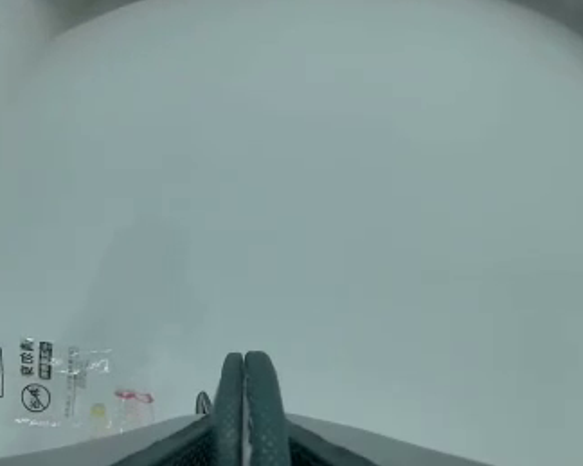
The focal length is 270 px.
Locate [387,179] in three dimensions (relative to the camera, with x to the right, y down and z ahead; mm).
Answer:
(197, -113, 559)

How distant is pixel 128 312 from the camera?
1.470 ft

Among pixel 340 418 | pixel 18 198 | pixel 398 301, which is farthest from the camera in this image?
pixel 18 198

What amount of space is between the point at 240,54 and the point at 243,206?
1.732 feet

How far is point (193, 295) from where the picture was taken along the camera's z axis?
0.463 metres

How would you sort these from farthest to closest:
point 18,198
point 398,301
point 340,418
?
point 18,198, point 398,301, point 340,418

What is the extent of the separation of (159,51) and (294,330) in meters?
0.986

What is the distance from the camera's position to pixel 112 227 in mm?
524

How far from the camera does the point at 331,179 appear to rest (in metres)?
0.560

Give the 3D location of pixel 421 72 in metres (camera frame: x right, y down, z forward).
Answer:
(0.369, -0.450, 0.705)

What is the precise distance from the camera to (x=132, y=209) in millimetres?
542

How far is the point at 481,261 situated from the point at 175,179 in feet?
2.142

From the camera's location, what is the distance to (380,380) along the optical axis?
40.6 centimetres

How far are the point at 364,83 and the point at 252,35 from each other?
0.408 meters

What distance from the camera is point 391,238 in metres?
0.507

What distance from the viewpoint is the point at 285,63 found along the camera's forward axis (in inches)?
28.34

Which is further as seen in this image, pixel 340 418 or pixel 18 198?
pixel 18 198

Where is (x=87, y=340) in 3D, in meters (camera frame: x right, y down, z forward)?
(-0.408, 0.208, 0.419)

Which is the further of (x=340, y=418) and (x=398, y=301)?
(x=398, y=301)

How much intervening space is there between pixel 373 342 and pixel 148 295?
422 mm

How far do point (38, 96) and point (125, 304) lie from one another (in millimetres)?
1045

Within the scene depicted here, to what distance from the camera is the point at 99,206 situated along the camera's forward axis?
549 millimetres

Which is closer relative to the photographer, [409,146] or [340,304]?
[340,304]
